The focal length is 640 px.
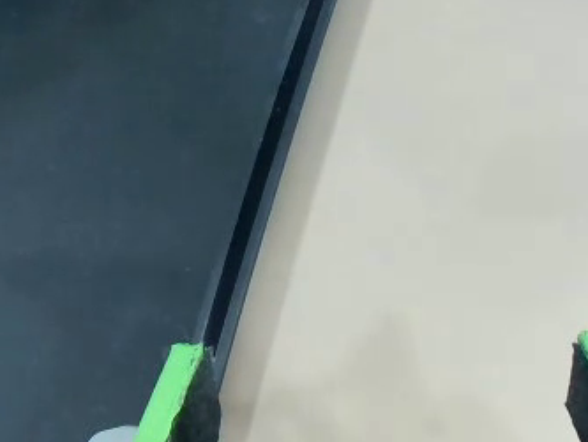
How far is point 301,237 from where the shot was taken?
25.6 cm

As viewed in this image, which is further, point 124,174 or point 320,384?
point 124,174

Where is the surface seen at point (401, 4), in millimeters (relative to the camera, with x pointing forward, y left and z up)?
(275, -47, 98)

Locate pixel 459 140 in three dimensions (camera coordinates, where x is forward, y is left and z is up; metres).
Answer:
(0.257, -0.068, 0.033)

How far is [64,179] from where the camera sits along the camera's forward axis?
0.270 m

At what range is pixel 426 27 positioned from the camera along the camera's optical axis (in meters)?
0.271

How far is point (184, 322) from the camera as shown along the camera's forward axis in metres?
0.250

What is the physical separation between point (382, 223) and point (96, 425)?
0.468 ft

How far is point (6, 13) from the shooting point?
0.297m

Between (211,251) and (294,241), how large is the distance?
34mm

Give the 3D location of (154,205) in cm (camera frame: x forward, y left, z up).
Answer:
(26.3, 5.8, 0.6)

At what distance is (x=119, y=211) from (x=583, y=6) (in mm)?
229

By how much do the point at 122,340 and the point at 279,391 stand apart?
0.218ft

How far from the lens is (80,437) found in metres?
0.243

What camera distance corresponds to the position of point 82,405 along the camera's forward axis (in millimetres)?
247

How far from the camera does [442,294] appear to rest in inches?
9.60

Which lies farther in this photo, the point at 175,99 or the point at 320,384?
the point at 175,99

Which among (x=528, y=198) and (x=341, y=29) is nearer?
(x=528, y=198)

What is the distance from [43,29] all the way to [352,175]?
0.170 m

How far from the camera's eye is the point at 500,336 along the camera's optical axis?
0.237 m

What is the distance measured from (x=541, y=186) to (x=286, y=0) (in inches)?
5.47
